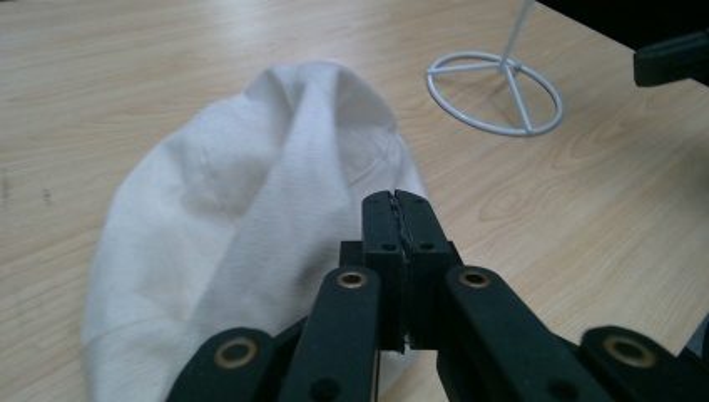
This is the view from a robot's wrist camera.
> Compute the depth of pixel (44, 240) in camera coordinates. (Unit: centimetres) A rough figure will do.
21 centimetres.
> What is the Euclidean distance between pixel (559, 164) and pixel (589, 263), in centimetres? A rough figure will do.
10 centimetres.
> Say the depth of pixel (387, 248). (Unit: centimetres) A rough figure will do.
9 centimetres.
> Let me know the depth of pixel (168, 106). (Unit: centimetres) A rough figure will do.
30 centimetres.
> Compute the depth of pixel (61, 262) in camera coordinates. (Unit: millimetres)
205 millimetres.
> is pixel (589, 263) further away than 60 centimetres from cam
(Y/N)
N.
